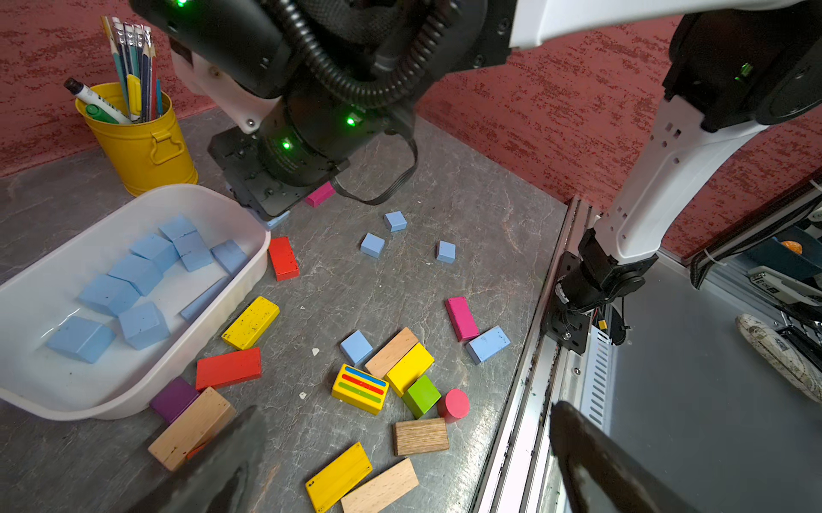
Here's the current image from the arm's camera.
How far is it from the fingertips to the red block @ <235, 367>?

294 millimeters

How much does the wrist need to advance for the fingertips to be even with the magenta block @ <466, 330>?

257 millimeters

Checking alignment with the magenta block @ <466, 330>: does the arm go left or right?

right

